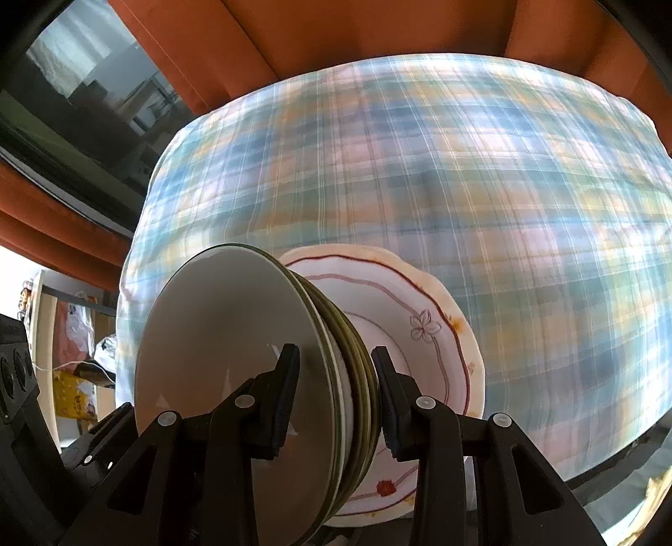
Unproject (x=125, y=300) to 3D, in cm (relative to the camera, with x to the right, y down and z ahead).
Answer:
(-29.8, 1.8, 28.1)

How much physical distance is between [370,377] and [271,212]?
212 millimetres

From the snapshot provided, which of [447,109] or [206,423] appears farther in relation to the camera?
[447,109]

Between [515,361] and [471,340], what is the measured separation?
67mm

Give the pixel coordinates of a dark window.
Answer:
(84,84)

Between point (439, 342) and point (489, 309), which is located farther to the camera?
point (489, 309)

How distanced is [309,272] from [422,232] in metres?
0.107

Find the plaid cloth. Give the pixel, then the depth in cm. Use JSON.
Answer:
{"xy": [482, 177], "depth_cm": 20.9}

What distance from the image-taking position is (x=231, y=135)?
1.054 feet

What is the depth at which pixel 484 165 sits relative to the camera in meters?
0.212

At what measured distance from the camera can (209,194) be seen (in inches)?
11.46

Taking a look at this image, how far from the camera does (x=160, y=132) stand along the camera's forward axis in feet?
4.721

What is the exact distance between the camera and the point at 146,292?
27.7cm

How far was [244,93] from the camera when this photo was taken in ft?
1.150

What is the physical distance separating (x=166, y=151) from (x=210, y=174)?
0.185 metres

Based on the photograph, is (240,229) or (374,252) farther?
(240,229)

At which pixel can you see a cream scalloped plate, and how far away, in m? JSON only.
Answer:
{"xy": [424, 328], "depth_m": 0.143}

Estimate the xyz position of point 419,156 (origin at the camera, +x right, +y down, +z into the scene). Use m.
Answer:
(0.088, -0.135, 0.231)

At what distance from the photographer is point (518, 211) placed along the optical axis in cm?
19.1

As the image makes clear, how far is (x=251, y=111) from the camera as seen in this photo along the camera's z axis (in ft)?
1.079
